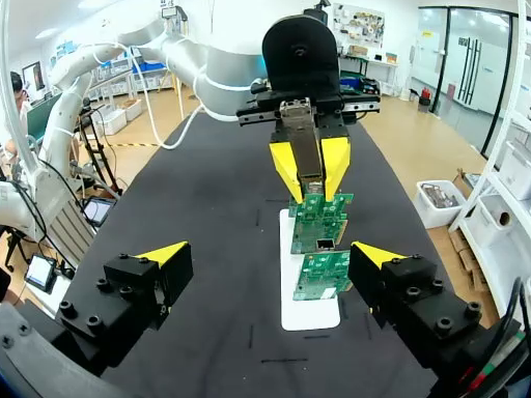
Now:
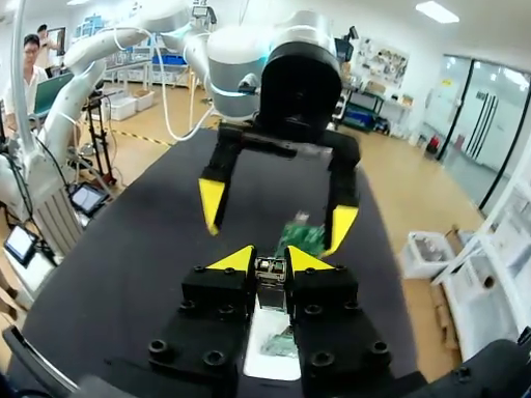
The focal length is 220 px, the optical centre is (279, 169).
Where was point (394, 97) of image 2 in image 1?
[378, 57]
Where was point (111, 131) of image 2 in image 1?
[107, 145]
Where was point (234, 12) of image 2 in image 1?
[203, 6]
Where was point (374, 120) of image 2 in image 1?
[363, 82]
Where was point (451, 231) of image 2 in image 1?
[458, 176]
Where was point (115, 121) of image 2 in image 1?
[109, 136]
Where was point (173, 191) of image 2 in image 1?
[180, 171]
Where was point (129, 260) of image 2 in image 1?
[148, 242]
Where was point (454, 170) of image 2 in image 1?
[450, 119]
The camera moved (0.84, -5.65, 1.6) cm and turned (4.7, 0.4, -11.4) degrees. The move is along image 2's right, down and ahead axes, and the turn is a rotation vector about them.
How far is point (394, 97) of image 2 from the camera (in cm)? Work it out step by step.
Match in image 1: (378, 57)
Lens distortion: too large to triangulate
Depth by eye ≈ 375.9 cm
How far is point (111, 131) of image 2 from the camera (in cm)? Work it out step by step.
Match in image 1: (107, 145)
Lens distortion: too large to triangulate
Depth by eye ≈ 210.3 cm
